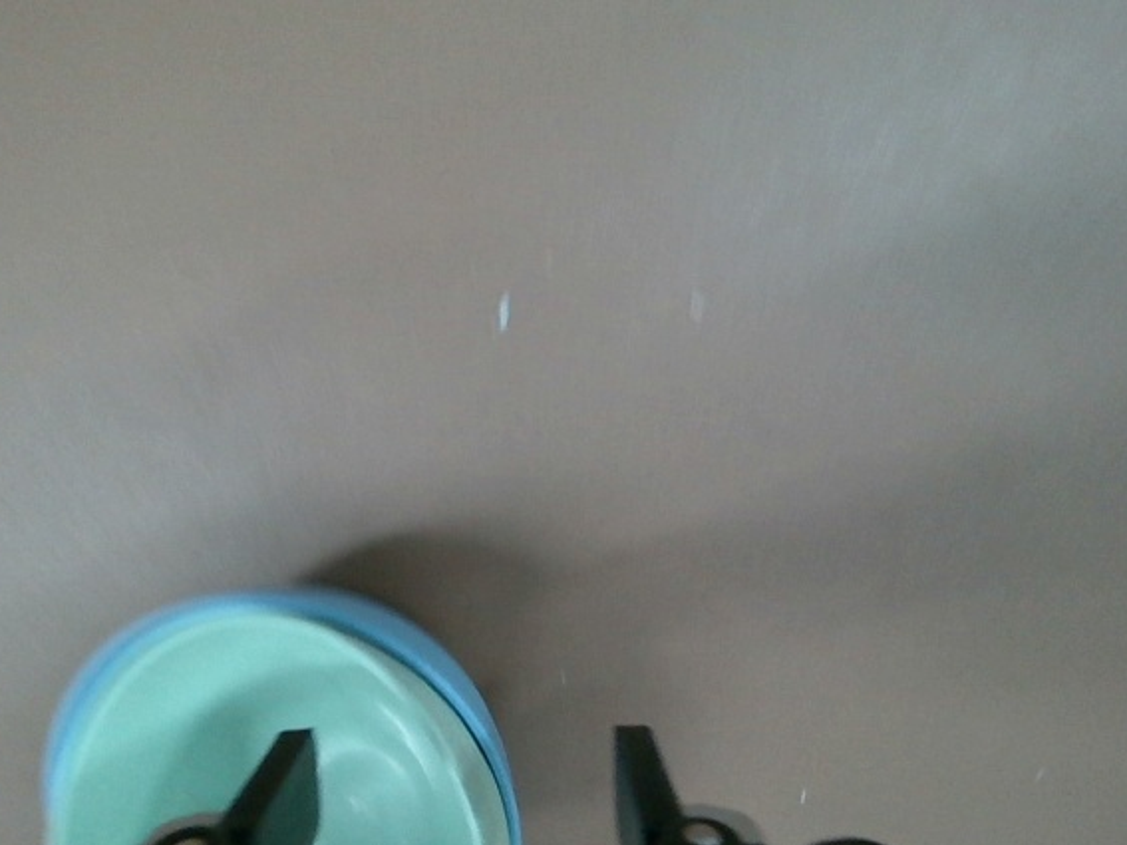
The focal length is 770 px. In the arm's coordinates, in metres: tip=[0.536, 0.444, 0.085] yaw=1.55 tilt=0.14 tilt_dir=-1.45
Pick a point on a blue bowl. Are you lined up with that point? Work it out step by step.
Blue bowl: at (462, 698)
Going straight down, the gripper lands at: (513, 634)
Gap right in the image ≈ -0.007 m
Gap up in the image ≈ 0.001 m
Image right, in the arm's axes = (cos(yaw), sin(yaw)) = (cos(1.55), sin(1.55)) = (0.021, 1.000)
Image up, in the arm's axes = (-sin(yaw), cos(yaw)) = (-1.000, 0.021)
Move = gap right * image right + gap up * image up = -0.007 * (0.021, 1.000) + 0.001 * (-1.000, 0.021) = (-0.001, -0.007) m
New position = tip + move = (0.536, 0.444) + (-0.001, -0.007) = (0.535, 0.437) m
Length of the move = sqrt((-0.001)^2 + (-0.007)^2) = 0.007 m
Lined up (within 0.02 m)? 0.007 < 0.02, so yes
